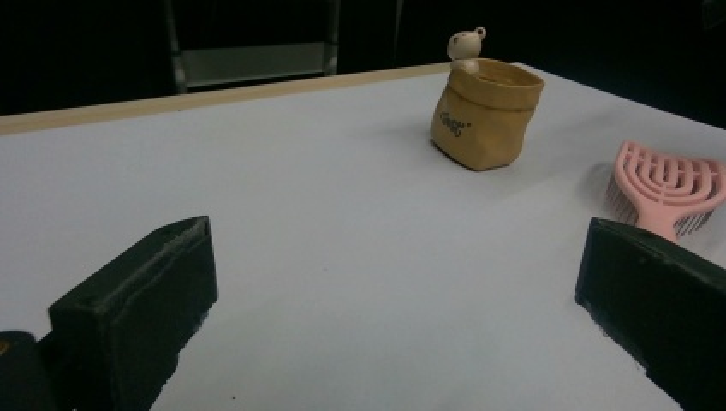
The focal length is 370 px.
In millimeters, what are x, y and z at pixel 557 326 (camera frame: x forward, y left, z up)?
(201, -106, -66)

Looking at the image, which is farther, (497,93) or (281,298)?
(497,93)

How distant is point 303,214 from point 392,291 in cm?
8.5

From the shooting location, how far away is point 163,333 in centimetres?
6.6

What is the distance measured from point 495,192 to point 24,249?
316 millimetres

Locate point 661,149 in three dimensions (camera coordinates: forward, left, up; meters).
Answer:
(0.419, -0.340, 0.064)

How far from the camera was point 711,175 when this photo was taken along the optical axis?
283mm

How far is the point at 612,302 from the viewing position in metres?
0.077

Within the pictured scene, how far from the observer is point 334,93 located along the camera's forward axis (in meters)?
0.447

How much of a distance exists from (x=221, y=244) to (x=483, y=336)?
158 millimetres

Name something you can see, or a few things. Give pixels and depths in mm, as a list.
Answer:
- pouch (487, 117): 299 mm
- brush (665, 189): 275 mm

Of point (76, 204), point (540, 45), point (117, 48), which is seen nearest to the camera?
point (76, 204)

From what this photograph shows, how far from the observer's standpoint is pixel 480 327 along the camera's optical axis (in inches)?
7.67

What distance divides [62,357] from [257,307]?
0.464ft

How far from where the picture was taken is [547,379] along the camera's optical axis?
6.88 inches

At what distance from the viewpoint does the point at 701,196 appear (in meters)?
0.266

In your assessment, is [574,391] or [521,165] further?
[521,165]

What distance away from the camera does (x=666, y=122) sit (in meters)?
0.495
